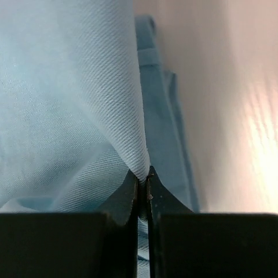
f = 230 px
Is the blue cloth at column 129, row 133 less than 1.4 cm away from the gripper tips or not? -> no
